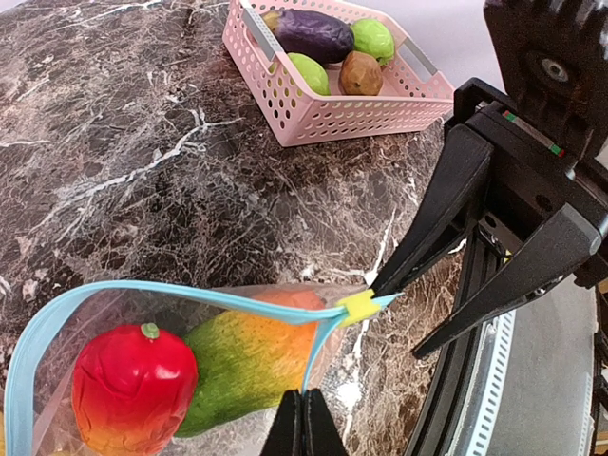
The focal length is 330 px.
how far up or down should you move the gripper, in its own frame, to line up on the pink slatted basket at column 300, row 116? In the end effector's frame, the vertical correction needed to align with the pink slatted basket at column 300, row 116 is 66mm up.
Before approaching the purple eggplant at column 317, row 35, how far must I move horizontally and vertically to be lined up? Move 23mm to the right and 164mm up to align with the purple eggplant at column 317, row 35.
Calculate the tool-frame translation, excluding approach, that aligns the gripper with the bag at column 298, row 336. The sideways and vertical offset from the gripper's axis to the bag at column 298, row 336 is 1mm to the left and 26mm down.
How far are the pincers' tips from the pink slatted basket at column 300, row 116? Looks like 246mm.
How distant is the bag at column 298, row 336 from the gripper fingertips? 65mm.
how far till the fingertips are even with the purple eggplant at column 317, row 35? It's 367mm.
